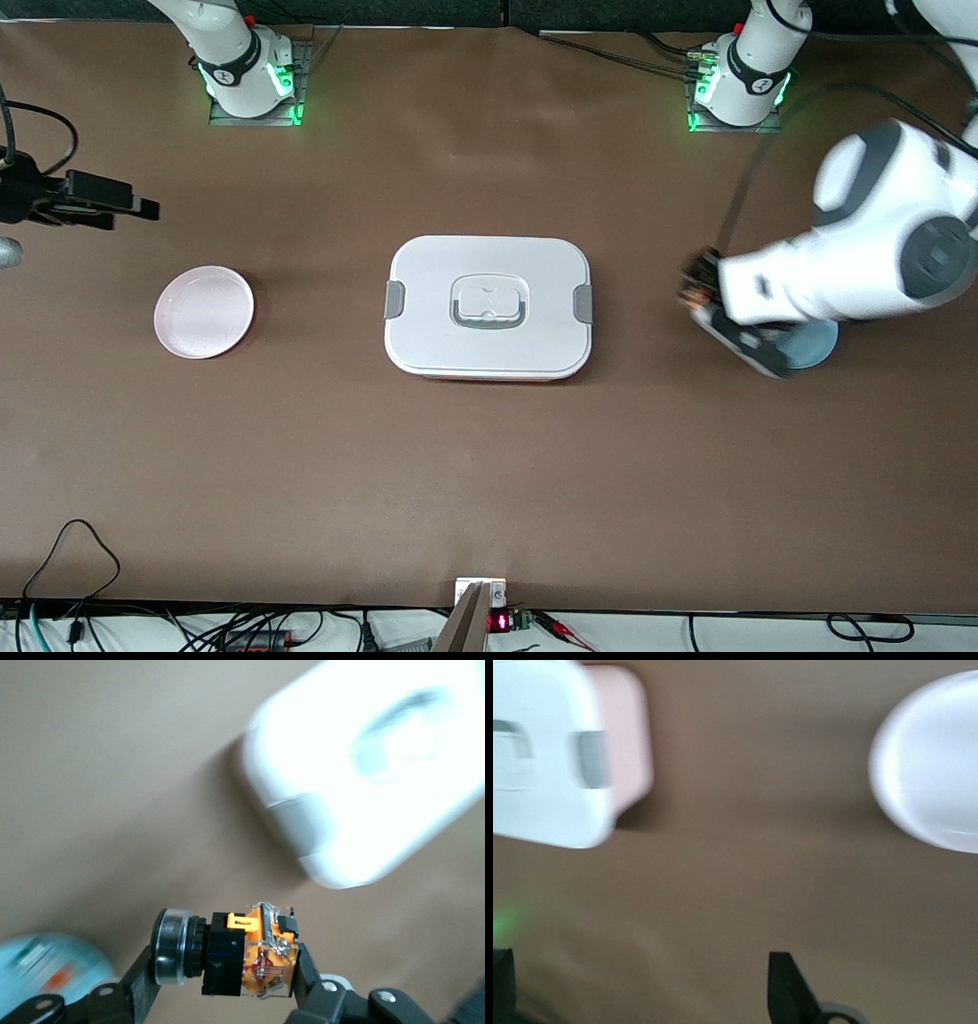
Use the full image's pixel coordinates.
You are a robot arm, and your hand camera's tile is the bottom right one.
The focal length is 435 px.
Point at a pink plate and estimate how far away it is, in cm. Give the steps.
Location: (958, 764)
Edges: (949, 676), (949, 849)
Span in the image = 849 - 676 = 173 px
Physical span ≈ 18.1 cm
Depth = focal length × physical span / span in the image = 435 × 18.1 / 173 = 45.5 cm
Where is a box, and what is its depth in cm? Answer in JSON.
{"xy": [514, 745], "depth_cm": 54.3}
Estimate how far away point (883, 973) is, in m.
0.56
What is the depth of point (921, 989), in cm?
54.2
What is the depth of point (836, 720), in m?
0.49
